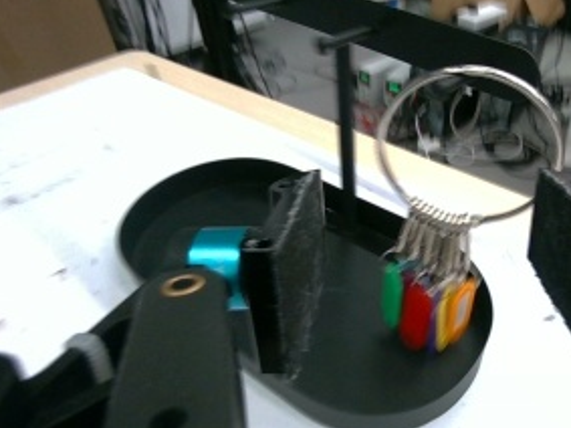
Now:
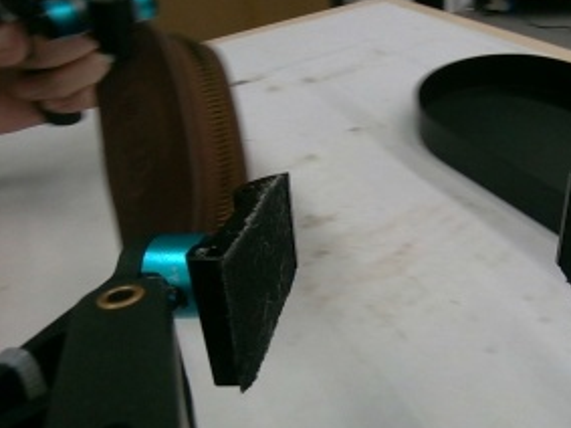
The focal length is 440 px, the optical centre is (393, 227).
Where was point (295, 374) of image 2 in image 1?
out of view
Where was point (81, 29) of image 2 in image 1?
out of view
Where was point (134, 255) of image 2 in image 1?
on the gripper
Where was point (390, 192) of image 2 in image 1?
hidden
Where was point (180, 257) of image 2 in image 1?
on the gripper
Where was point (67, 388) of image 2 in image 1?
on the gripper
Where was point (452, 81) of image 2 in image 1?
[173, 194]
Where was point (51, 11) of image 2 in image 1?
out of view
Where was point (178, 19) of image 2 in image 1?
out of view
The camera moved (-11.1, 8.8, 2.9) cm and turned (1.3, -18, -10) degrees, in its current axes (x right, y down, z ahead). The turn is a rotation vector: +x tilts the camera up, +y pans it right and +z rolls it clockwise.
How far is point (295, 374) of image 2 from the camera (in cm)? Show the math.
In image 1: out of view, so can't triangulate
Estimated depth ~ 19.9 cm
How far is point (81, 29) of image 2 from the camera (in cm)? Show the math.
In image 1: out of view, so can't triangulate
Estimated depth ~ 19.3 cm
